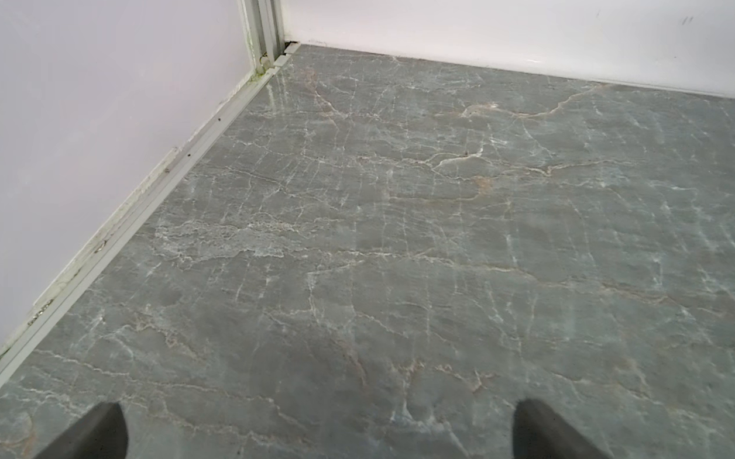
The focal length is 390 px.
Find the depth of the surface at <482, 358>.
21.9 centimetres

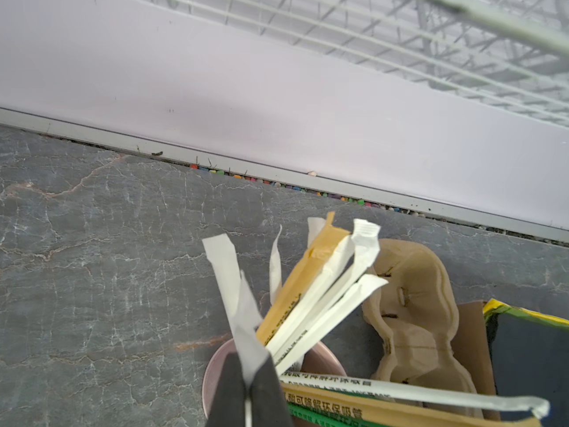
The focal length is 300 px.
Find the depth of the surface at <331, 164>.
42.9 centimetres

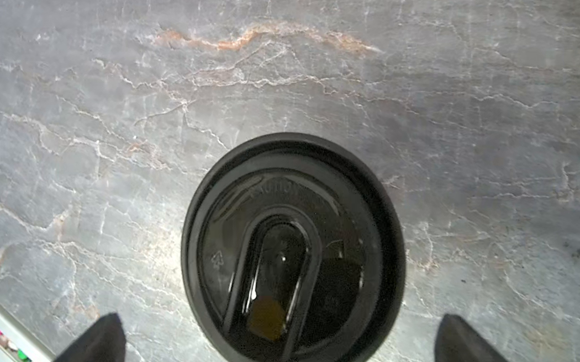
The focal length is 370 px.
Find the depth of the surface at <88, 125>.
29.7 centimetres

